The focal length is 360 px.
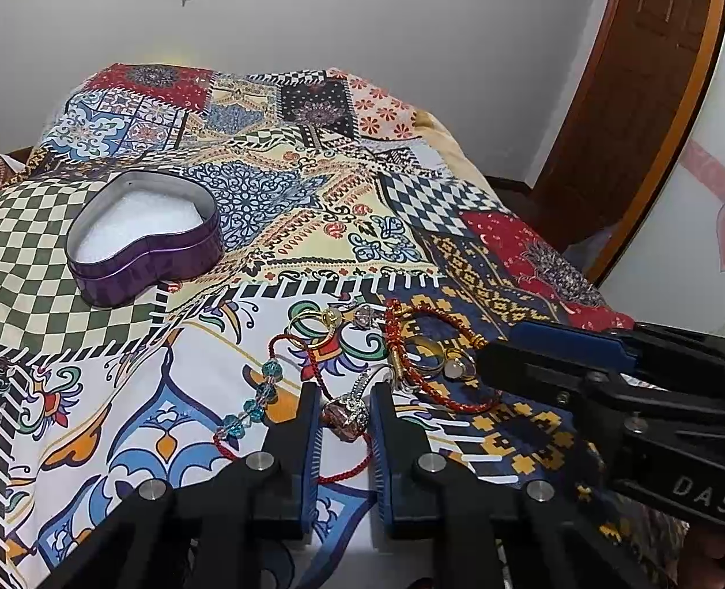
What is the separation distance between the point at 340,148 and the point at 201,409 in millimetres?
411

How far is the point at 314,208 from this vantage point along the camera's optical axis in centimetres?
23.2

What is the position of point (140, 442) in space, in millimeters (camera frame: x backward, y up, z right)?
(-94, -49, -74)

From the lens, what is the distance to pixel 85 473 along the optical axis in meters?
0.084

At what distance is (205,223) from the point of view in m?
0.184

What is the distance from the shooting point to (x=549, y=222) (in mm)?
1858

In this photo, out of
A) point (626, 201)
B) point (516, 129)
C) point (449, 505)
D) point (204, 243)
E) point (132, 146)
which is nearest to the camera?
point (449, 505)

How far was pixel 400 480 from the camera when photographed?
74mm

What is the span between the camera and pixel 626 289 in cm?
98.4

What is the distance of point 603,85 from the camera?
1361 mm

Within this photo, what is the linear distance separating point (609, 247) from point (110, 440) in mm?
1363

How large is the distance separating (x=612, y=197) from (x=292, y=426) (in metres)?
1.947

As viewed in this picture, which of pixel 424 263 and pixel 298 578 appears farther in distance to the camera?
pixel 424 263

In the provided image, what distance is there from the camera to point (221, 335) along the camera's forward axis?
139mm

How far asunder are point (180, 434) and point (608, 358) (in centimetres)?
16.4

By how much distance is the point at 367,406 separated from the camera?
5.05 inches

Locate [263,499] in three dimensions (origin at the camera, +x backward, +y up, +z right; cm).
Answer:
(-6.6, -4.5, -2.1)

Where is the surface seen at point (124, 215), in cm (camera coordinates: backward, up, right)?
(-19.0, 5.3, -15.5)

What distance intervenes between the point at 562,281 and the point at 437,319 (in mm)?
208

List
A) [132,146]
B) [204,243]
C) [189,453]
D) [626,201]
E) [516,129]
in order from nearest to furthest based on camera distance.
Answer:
1. [189,453]
2. [204,243]
3. [132,146]
4. [626,201]
5. [516,129]

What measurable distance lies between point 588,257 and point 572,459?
1589 millimetres

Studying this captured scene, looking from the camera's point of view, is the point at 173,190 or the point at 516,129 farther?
the point at 516,129

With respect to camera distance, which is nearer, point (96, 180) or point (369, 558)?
point (369, 558)
